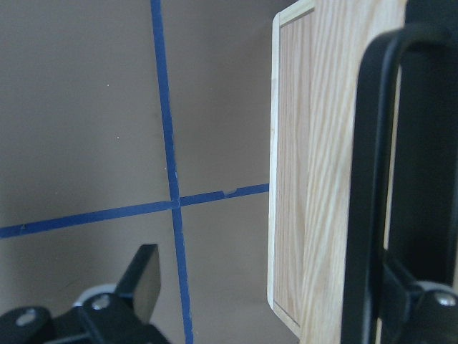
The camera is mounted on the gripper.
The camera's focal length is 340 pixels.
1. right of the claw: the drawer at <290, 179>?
yes
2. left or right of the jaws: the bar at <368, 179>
right
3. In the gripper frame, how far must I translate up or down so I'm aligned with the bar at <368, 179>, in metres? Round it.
0.04 metres up
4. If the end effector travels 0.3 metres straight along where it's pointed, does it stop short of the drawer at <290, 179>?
no
